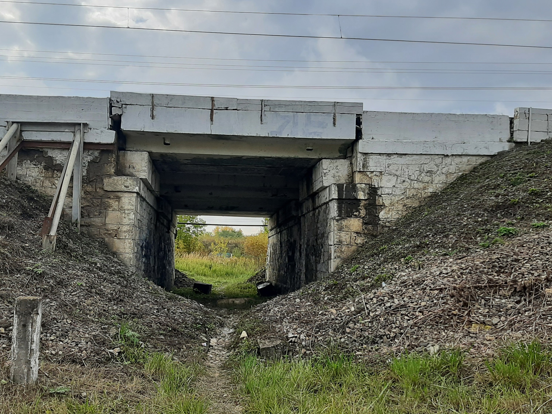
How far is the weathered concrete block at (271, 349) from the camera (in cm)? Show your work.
Edges: (259, 348), (287, 348)
Real size ~ 33.3 cm
Apparent size = 287 - 259 = 28 px
Focal length ~ 450 px
Distance = focal length * real size / apparent size = 450 * 33.3 / 28 = 535.2 cm
